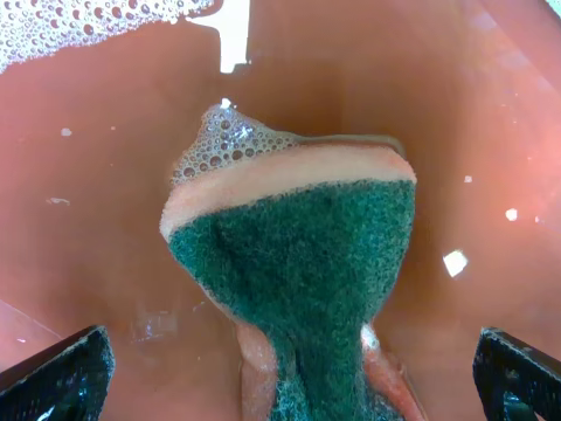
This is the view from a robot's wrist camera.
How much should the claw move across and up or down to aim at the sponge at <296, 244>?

right 0.1 cm, up 3.4 cm

